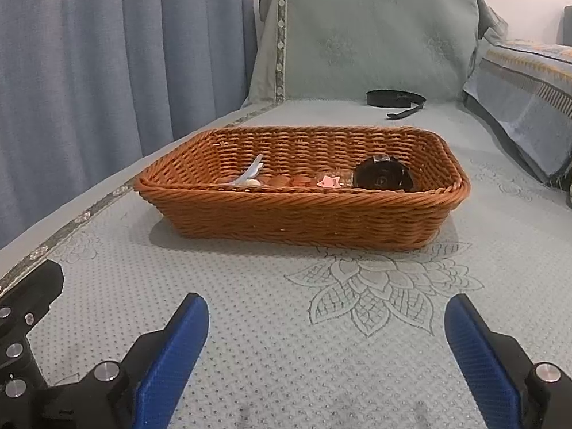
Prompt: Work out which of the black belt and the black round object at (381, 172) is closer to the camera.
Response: the black round object

